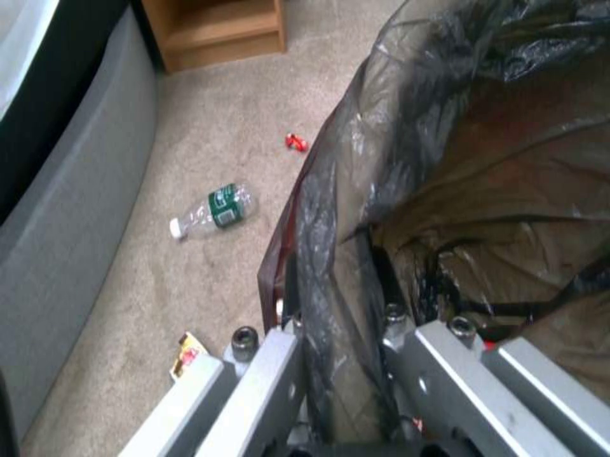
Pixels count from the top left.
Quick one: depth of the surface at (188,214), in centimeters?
Approx. 71.2 cm.
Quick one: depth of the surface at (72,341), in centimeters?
Approx. 60.4 cm.
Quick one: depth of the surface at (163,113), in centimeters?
Approx. 97.5 cm.
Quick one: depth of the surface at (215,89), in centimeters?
Approx. 100.1 cm.
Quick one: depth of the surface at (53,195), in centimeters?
Approx. 53.5 cm.
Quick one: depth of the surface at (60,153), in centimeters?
Approx. 56.8 cm.
